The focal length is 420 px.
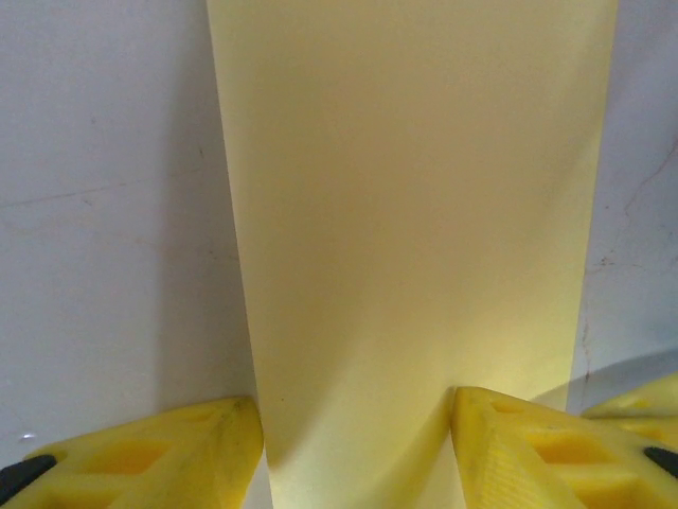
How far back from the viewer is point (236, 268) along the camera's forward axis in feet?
0.265

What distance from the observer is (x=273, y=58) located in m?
0.073

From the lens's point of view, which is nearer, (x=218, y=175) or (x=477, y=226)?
(x=218, y=175)

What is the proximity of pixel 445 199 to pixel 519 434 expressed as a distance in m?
0.048

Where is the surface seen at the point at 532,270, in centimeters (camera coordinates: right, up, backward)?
(4.9, -0.4, -10.5)

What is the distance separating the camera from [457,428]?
91 millimetres

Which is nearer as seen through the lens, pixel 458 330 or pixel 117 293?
pixel 117 293

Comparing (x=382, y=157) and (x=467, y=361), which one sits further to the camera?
(x=467, y=361)

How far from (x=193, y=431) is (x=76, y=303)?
31mm

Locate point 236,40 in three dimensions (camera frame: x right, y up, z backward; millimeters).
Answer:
(-17, 36, -70)

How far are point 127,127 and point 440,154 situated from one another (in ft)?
0.196

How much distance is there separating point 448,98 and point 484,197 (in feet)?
0.078

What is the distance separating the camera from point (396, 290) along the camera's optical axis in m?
0.094

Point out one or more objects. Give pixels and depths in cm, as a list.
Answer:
- sheet (413, 212): 9.0 cm

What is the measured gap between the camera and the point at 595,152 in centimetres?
10.2

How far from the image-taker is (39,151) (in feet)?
0.215

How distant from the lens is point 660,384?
100mm

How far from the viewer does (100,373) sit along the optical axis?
0.255ft
